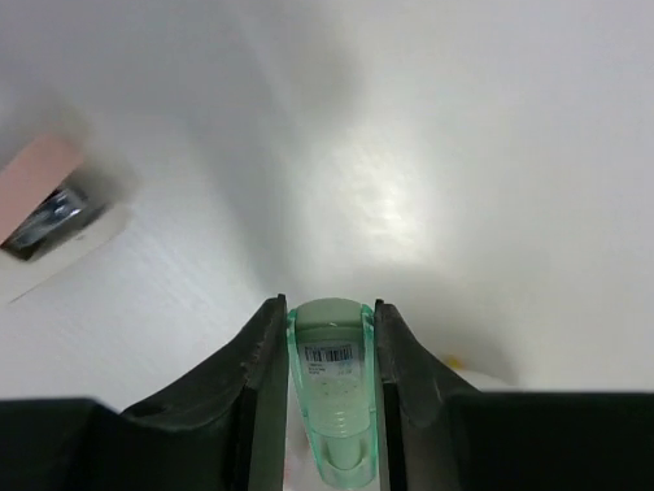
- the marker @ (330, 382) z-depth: 0.150 m
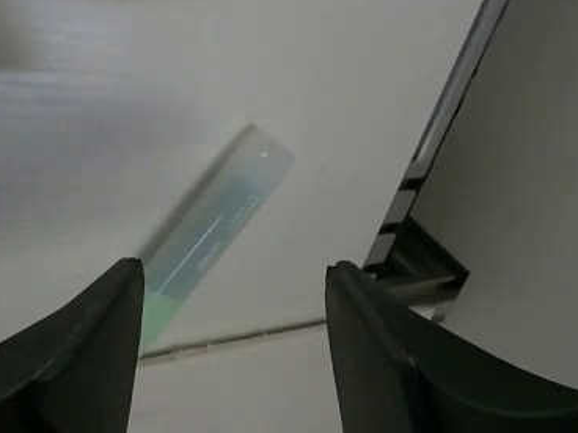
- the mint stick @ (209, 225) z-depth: 0.247 m
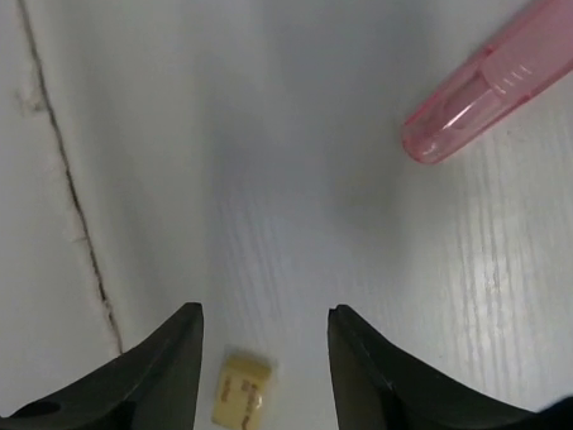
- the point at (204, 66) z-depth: 0.216 m
